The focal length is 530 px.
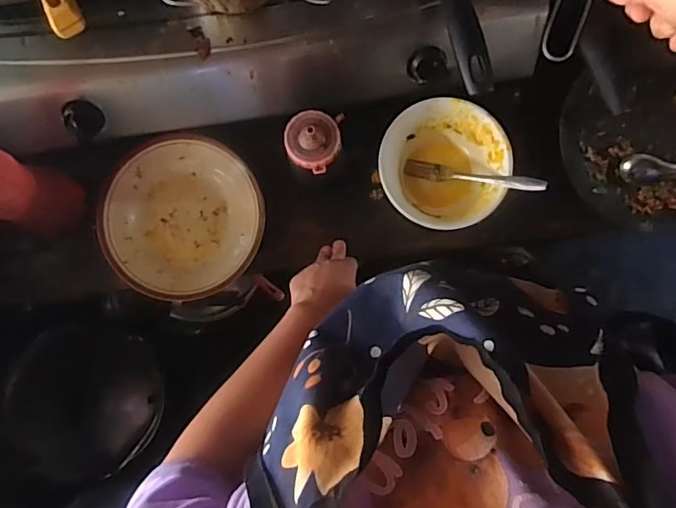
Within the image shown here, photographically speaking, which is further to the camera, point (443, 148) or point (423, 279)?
point (443, 148)

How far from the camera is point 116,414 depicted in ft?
4.145

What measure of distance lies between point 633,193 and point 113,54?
64.8cm

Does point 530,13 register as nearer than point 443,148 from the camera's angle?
Yes

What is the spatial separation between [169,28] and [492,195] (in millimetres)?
427

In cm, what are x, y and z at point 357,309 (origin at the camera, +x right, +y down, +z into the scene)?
(1.5, 4.2, 39.3)

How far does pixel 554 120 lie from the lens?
67.4 centimetres

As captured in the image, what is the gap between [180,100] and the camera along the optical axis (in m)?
0.648

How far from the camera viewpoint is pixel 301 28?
624 mm

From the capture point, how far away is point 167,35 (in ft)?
1.990

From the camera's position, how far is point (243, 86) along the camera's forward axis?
63.8 cm

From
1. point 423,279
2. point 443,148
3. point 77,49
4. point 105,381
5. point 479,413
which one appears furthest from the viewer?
point 105,381

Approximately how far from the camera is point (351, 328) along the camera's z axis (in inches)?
15.12

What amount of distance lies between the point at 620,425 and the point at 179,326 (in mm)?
1134

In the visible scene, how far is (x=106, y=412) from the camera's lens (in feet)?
4.118

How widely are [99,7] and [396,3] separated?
339 millimetres

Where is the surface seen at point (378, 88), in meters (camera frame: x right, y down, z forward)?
(0.052, -0.211, 0.677)

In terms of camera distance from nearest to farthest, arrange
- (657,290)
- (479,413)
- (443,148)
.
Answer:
(479,413) < (443,148) < (657,290)

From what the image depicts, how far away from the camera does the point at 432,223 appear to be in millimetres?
648

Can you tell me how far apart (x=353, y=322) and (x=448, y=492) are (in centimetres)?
15.8

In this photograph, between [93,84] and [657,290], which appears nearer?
[93,84]

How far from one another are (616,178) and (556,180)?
0.073 meters

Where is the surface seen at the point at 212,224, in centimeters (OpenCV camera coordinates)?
(-16.6, -3.8, 69.9)
